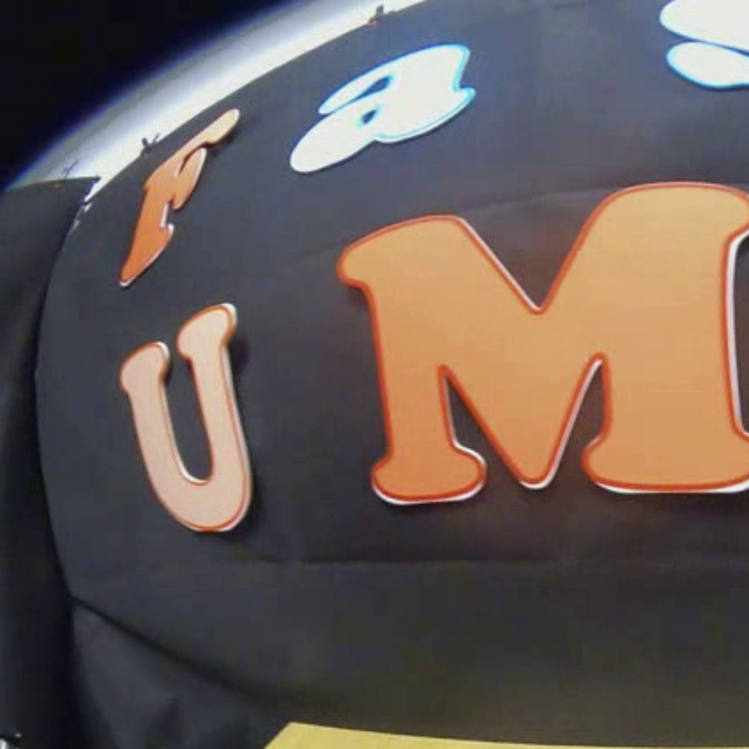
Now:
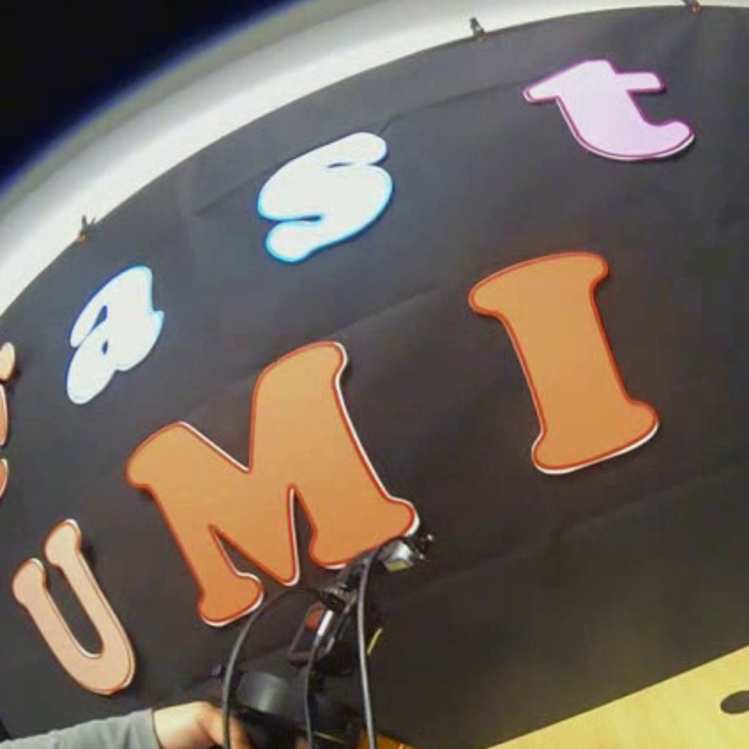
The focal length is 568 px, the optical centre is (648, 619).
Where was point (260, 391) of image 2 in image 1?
[603, 216]
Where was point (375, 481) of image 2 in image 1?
[730, 397]
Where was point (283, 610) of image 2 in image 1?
[501, 516]
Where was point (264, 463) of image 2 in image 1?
[568, 310]
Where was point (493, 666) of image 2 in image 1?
[732, 675]
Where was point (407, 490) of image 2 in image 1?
out of view
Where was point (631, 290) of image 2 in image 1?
out of view
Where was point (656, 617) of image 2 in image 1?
out of view
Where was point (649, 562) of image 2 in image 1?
out of view
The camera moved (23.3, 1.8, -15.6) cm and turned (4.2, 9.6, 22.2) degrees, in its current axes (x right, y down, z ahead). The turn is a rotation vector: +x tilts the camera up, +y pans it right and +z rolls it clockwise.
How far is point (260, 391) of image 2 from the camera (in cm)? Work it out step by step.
Same point in image 1: (603, 216)
Lens distortion: too large to triangulate
Estimated depth ≈ 48.8 cm
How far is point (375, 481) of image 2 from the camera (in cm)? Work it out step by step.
Same point in image 1: (730, 397)
Lens distortion: too large to triangulate
Estimated depth ≈ 58.4 cm
